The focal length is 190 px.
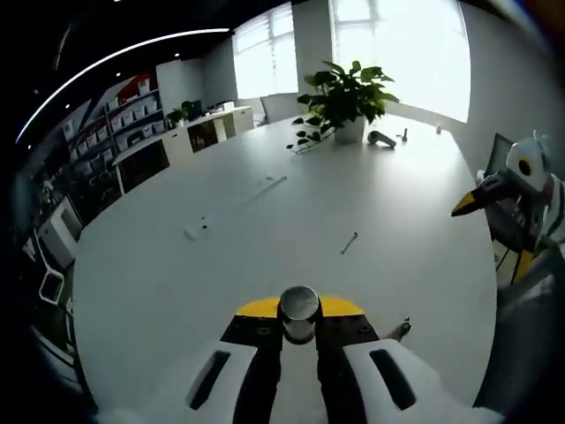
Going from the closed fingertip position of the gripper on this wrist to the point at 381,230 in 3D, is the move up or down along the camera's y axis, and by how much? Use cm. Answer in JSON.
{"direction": "up", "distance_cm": 3.2}

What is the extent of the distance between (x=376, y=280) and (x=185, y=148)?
2.807m

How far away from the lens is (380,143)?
735 mm

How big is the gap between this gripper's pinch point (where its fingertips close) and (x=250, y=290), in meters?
0.161

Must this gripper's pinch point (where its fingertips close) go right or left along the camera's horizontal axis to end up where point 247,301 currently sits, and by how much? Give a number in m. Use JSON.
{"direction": "left", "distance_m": 0.071}

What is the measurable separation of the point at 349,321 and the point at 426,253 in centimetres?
28.6

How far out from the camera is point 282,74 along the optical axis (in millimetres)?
2499

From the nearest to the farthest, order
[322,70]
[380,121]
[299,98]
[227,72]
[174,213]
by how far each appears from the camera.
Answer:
[174,213] → [299,98] → [380,121] → [322,70] → [227,72]

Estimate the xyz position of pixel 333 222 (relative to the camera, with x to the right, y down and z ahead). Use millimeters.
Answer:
(72, 12, 354)

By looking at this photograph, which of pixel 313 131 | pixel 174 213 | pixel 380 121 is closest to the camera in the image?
pixel 174 213

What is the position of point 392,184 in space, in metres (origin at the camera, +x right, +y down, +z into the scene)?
(0.262, -0.086, 0.453)

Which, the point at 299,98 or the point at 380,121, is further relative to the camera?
the point at 380,121

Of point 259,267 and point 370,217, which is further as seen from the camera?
point 370,217

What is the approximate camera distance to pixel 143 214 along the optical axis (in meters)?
0.427

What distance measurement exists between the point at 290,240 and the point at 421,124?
1784mm

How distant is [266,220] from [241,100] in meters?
4.069

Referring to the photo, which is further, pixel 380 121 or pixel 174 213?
pixel 380 121

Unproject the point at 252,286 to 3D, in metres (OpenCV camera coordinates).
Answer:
(-0.063, 0.104, 0.256)

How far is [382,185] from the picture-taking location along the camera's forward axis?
1.471 feet

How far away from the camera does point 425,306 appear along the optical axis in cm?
19.8

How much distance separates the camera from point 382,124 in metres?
1.056

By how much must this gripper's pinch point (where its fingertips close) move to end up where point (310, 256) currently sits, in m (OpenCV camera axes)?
(0.020, 0.006, 0.178)

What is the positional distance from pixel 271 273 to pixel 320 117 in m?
0.650

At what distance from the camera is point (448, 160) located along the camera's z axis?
61.5 cm

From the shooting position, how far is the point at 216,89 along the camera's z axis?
3594mm

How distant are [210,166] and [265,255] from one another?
19.43 inches

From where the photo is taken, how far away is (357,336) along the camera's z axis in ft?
0.212
